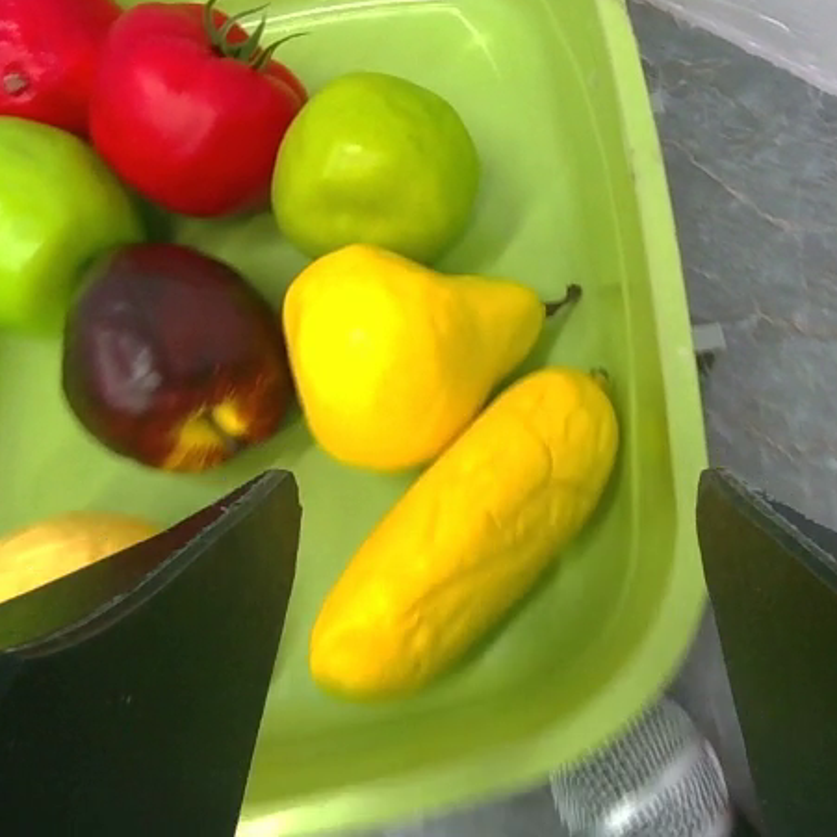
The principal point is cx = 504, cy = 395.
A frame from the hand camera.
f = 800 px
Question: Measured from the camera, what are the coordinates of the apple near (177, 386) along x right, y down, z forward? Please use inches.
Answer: (-3.9, -0.1, 9.5)

